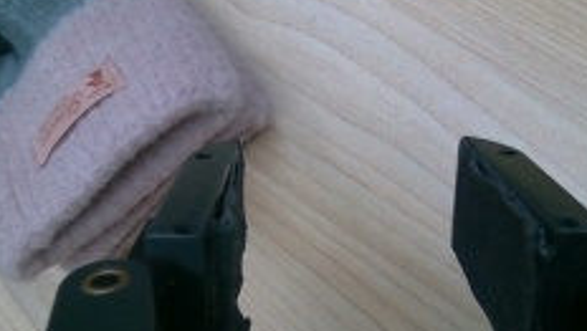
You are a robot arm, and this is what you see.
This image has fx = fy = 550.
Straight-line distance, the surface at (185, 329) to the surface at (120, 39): 0.100 meters.
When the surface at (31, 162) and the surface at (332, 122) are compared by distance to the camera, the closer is the surface at (31, 162).
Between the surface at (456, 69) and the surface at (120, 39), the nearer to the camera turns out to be the surface at (120, 39).
